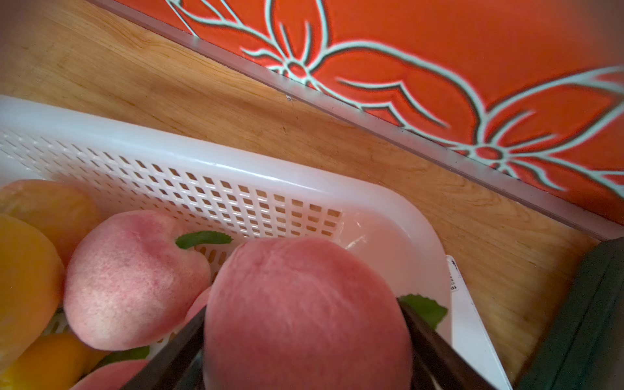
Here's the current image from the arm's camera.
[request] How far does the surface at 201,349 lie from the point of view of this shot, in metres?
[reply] 0.078 m
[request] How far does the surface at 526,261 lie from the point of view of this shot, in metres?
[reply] 0.199 m
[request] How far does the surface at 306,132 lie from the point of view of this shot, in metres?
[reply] 0.243 m
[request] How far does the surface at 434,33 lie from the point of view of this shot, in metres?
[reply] 0.172 m
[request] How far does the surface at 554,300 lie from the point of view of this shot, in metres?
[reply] 0.189 m
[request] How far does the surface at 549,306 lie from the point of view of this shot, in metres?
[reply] 0.187 m
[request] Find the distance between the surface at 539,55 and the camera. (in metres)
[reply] 0.153 m
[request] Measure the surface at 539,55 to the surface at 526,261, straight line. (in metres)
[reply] 0.160 m
